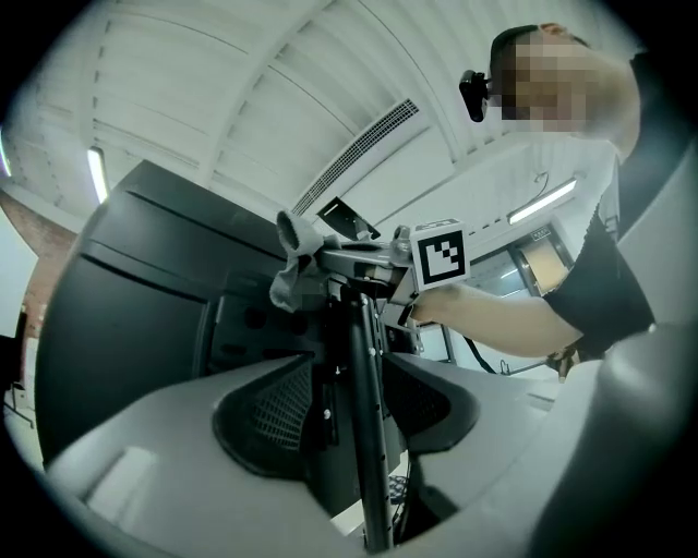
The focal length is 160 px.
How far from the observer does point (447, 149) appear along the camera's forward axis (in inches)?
38.89

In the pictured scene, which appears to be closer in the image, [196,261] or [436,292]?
[436,292]

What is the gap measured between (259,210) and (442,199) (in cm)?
225.5

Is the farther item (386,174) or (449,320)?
(386,174)

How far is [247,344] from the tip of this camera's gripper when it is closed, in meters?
0.150

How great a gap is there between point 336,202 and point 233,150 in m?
1.436

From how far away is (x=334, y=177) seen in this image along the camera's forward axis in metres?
1.207

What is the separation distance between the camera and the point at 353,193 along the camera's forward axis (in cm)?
135.4

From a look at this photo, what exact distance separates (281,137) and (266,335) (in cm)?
158.7

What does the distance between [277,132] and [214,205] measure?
129.8 centimetres

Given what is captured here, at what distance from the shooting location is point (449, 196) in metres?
1.769

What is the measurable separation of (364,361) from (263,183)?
1.847m

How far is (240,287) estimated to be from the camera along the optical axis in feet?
0.652

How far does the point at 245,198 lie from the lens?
1566mm

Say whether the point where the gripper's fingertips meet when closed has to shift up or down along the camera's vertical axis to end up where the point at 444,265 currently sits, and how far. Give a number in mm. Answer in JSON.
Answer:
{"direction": "up", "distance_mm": 65}

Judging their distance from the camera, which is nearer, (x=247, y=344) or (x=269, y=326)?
(x=247, y=344)

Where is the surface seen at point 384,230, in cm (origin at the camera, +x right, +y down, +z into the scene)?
(46.6, -58.6, 204.0)

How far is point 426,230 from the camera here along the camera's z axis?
0.158 meters

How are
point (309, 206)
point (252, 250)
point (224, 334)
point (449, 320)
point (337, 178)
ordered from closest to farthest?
point (224, 334), point (449, 320), point (252, 250), point (337, 178), point (309, 206)

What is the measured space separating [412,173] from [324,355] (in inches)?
58.45

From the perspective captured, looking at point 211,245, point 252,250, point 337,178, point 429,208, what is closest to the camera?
point 211,245

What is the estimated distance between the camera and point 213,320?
0.214 metres

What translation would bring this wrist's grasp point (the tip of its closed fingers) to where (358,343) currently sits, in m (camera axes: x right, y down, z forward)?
(0.009, 0.061, 0.156)

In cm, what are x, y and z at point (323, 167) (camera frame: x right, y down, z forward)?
(-23.2, -103.1, 138.4)

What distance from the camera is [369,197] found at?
1404 millimetres

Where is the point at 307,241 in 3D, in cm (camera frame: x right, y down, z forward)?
(-5.1, -4.3, 19.8)

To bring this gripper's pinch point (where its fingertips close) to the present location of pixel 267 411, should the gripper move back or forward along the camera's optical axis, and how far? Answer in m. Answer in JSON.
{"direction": "back", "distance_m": 0.057}
